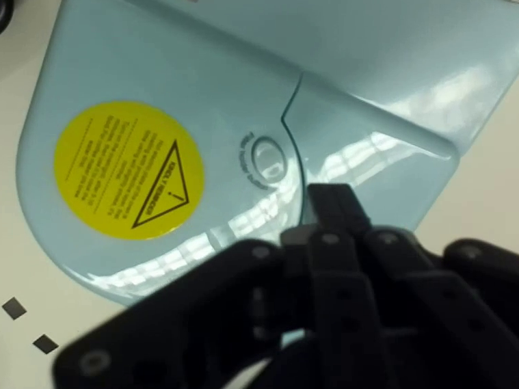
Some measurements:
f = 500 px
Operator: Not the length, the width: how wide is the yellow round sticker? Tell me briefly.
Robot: The real width of the yellow round sticker is roughly 6.4 cm.
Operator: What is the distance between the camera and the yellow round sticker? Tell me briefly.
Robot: The z-distance from the camera to the yellow round sticker is 21.2 cm.
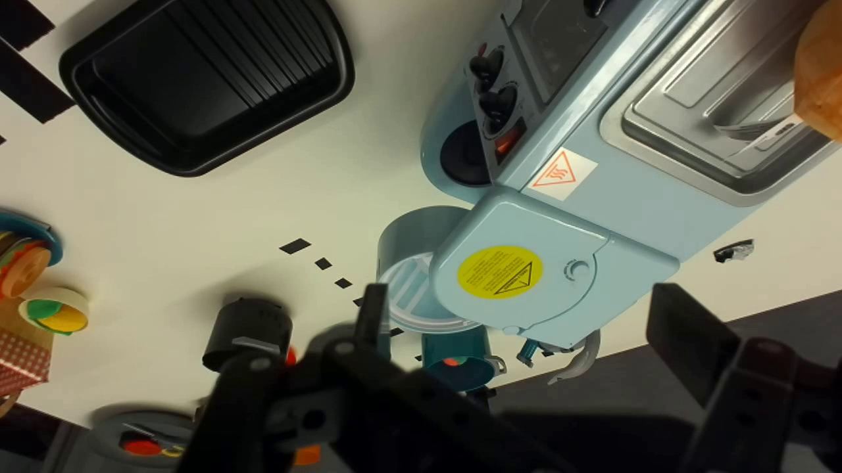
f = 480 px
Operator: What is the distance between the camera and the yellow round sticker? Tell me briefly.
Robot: The z-distance from the camera to the yellow round sticker is 36.6 cm.
